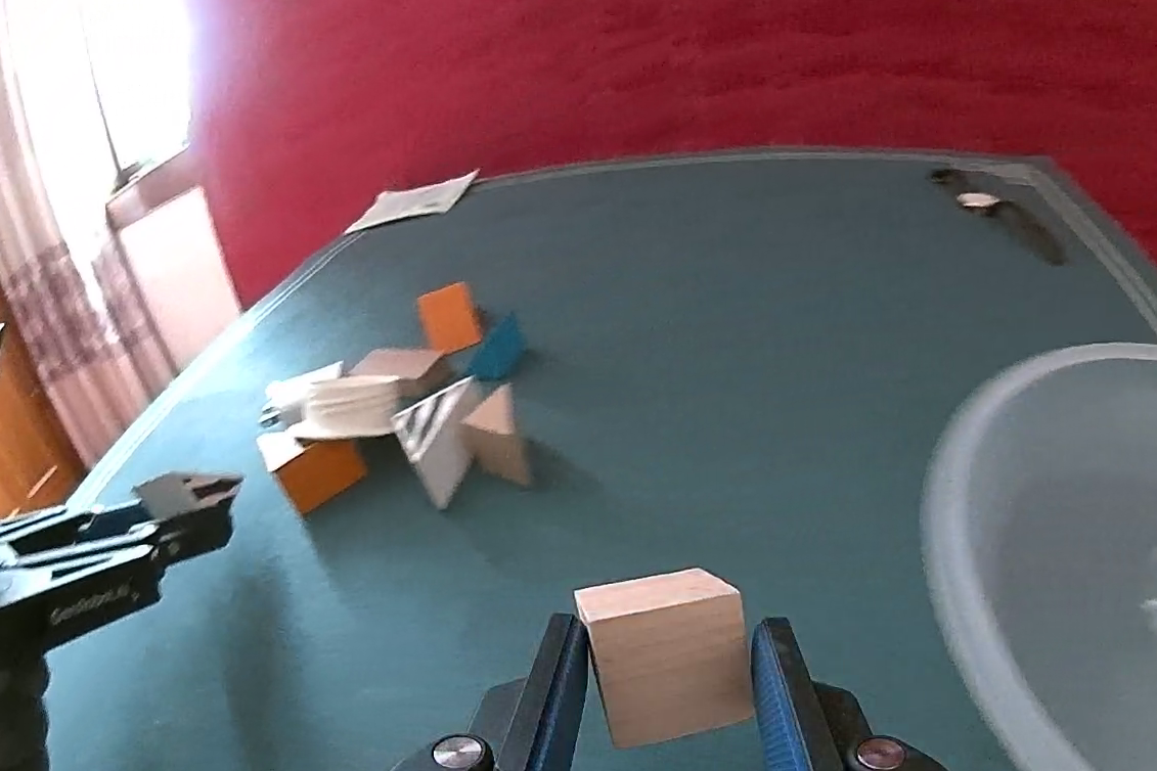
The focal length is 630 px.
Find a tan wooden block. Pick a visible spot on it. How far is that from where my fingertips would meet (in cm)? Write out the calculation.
Where the fingertips would meet: at (669, 640), depth ≈ 12.9 cm
Tan wooden block: at (671, 635), depth ≈ 11.2 cm
Ahead = object depth − fingertip depth = 11.2 − 12.9 = -1.7 cm
Right of the fingertips ≈ 0.0 cm
Down from the fingertips ≈ -0.6 cm
Distance = √(ahead² + right² + down²) = √((-1.7)² + 0.0² + (-0.6)²) = 1.8 cm
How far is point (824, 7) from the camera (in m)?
0.488
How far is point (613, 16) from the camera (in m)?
0.542
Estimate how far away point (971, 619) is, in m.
0.140
